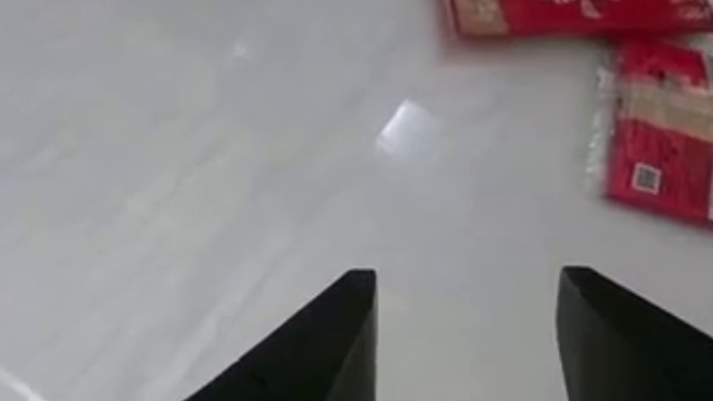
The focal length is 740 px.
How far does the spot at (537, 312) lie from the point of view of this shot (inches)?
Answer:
approx. 12.6in
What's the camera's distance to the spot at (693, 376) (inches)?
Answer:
approx. 2.7in
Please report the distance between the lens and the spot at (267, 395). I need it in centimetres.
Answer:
approx. 6.8cm
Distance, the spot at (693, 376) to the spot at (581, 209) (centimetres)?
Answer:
approx. 28.5cm
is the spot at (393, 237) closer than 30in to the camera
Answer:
yes
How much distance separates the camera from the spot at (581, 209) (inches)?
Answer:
approx. 13.5in
